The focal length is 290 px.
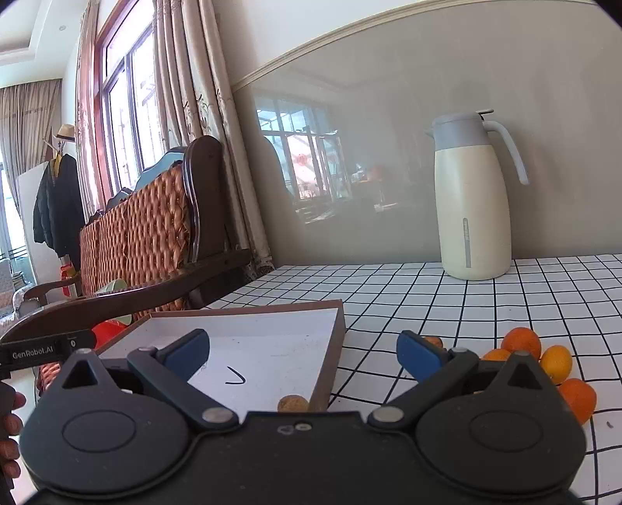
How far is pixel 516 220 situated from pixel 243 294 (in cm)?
58.3

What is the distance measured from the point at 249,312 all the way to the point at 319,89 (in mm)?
539

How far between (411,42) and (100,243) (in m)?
1.565

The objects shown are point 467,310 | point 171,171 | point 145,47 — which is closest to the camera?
point 467,310

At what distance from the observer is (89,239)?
1394mm

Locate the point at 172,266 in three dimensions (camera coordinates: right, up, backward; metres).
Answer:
(-0.356, -0.008, -0.727)

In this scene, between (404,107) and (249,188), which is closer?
(404,107)

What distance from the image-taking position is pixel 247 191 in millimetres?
771

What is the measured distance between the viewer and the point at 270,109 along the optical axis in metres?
0.696

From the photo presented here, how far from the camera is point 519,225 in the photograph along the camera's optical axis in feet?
1.467

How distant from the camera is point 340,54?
54.1 centimetres

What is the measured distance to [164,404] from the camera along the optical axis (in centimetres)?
5.6

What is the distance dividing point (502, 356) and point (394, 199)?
1.510 feet

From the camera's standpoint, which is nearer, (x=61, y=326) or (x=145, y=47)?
(x=61, y=326)

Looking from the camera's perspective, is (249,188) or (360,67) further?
(249,188)

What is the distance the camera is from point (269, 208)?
31.39 inches

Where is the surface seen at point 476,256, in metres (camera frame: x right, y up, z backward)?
(0.271, 0.012, -0.398)

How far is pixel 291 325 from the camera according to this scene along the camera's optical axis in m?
0.375

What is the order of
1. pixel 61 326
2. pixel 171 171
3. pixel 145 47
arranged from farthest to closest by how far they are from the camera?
pixel 145 47 → pixel 171 171 → pixel 61 326

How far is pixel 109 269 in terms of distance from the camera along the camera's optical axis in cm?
112.7

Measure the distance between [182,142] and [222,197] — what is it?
0.849ft

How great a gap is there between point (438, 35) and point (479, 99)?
0.539ft

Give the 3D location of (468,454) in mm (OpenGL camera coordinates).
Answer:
(31, -36, -40)
